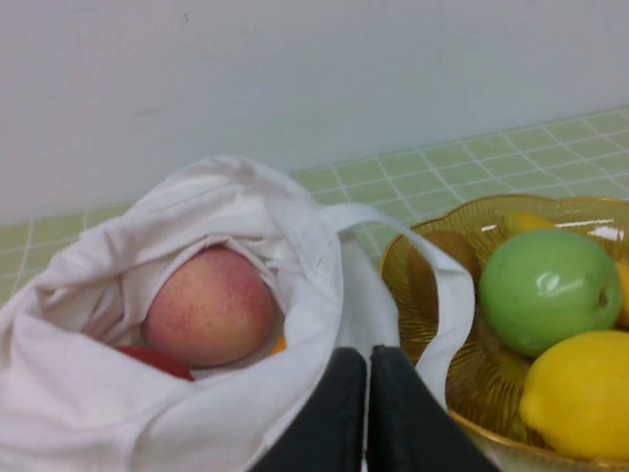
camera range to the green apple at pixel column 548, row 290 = 13 inches
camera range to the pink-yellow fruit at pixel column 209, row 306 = 14 inches
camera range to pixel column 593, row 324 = 12 inches
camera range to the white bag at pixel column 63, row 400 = 9 inches
